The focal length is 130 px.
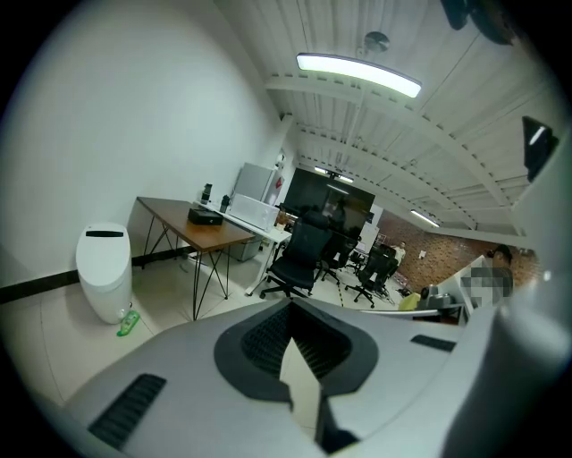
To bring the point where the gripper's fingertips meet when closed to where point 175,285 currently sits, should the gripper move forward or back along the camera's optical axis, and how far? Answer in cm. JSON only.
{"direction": "forward", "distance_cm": 93.6}

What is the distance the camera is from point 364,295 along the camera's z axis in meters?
2.481

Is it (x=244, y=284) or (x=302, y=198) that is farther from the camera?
(x=302, y=198)

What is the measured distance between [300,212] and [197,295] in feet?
5.342

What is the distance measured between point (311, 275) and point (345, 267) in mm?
2859

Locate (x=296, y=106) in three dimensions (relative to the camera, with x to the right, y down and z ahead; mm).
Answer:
(138, -2311, 1952)

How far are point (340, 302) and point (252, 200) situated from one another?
201.1cm

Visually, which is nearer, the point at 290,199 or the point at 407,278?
the point at 290,199

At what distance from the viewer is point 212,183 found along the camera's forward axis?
1593 millimetres

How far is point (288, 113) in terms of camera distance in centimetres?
224.1

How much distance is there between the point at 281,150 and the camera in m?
2.499

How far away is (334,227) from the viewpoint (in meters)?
1.858

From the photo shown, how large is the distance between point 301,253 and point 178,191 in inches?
63.80

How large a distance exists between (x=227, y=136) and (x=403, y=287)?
6.646 metres

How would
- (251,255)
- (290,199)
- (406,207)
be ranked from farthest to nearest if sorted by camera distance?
(406,207), (251,255), (290,199)

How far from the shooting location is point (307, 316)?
0.082 meters

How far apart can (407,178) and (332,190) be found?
87.47 inches

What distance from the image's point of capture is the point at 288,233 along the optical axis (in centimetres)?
171.8

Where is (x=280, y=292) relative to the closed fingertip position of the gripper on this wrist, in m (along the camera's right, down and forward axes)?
(-0.120, 0.752, 1.573)

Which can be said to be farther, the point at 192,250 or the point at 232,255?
the point at 232,255

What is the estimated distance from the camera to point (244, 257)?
6.748 ft

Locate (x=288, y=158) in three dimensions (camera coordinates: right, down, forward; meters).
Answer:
(-0.012, -1.714, 2.949)

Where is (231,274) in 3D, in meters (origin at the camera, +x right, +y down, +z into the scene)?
(-0.760, 0.561, 1.661)

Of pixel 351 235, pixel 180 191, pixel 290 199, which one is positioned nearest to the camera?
pixel 180 191

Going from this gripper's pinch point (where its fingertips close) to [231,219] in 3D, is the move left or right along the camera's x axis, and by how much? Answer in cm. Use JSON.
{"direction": "left", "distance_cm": 58.8}

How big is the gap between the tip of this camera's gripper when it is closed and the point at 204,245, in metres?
0.697

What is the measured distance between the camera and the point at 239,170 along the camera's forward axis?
1973 millimetres
